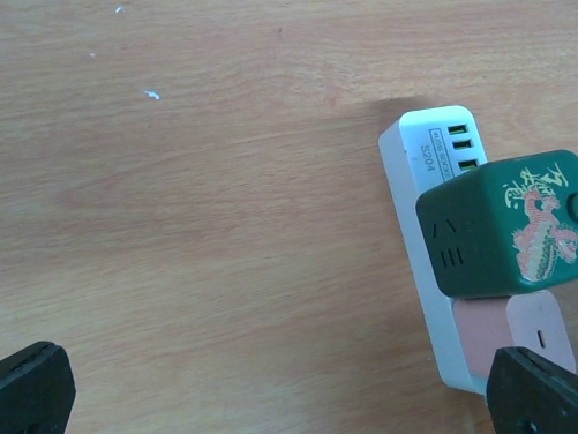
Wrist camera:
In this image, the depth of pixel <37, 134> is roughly 24.7 centimeters.
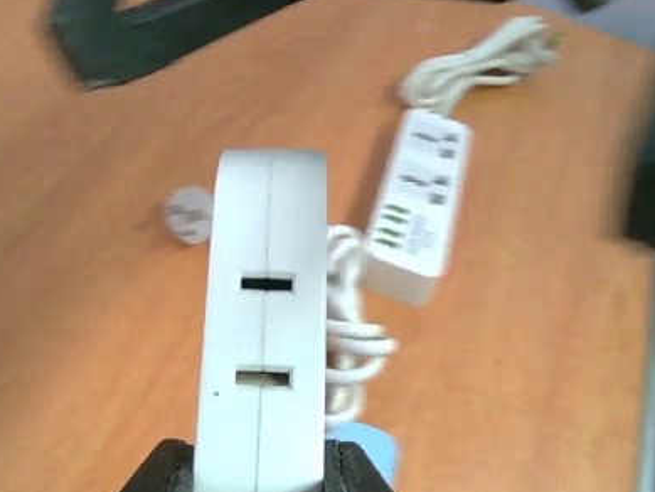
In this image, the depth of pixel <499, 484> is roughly 35.6 centimeters.
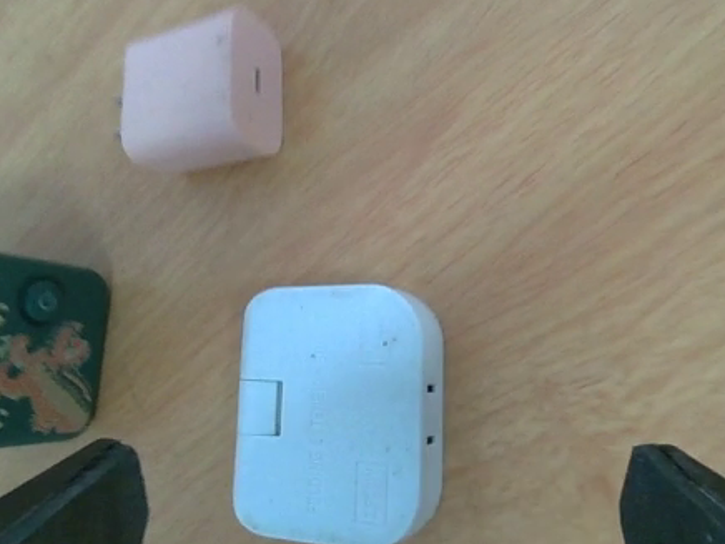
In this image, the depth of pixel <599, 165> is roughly 16.2 centimeters.
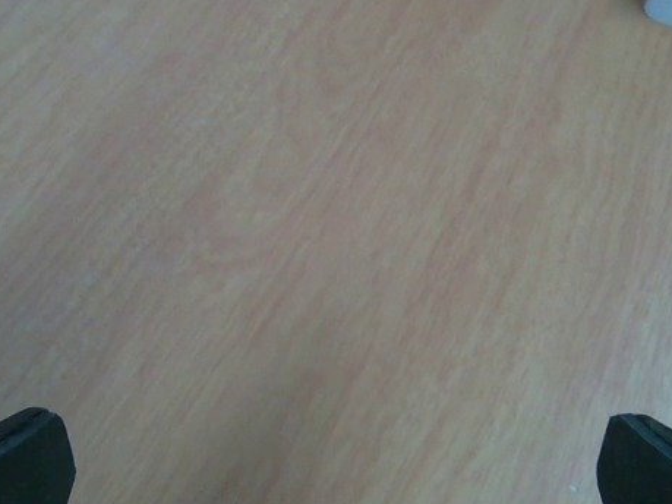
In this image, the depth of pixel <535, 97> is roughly 27.1 centimeters.
